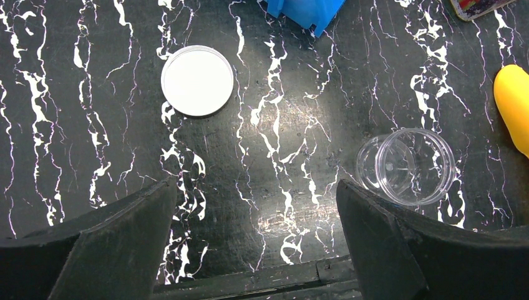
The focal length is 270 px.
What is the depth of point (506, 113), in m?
0.348
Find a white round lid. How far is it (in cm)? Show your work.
Location: (197, 73)
Edges: (161, 80), (233, 80)
Size in the image = 233 - 161 = 72 px
Physical size ≈ 8.6 cm
Depth = focal length × physical size / size in the image = 270 × 8.6 / 72 = 32.2 cm
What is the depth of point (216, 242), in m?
0.323
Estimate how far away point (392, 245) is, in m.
0.087
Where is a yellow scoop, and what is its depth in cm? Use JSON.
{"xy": [511, 81], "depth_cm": 34.7}
